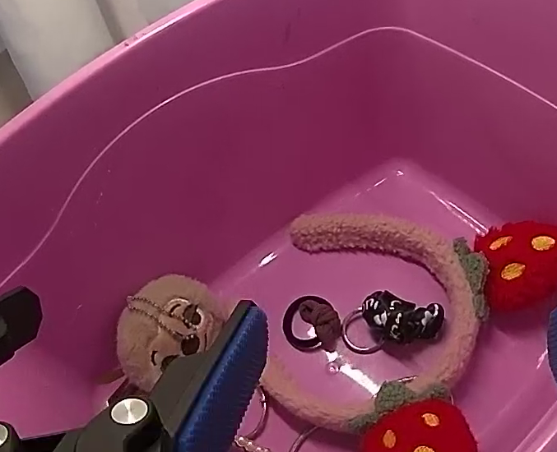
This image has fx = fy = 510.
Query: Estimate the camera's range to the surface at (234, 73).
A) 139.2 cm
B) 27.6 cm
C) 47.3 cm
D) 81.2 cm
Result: B
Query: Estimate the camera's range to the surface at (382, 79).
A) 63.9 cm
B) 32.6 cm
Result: B
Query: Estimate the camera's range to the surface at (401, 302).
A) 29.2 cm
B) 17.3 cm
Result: A
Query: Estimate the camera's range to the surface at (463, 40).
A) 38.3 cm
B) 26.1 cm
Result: B
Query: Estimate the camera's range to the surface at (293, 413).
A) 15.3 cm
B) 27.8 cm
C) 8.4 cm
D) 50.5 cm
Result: B
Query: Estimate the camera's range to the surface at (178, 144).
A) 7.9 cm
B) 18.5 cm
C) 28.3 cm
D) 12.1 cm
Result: C
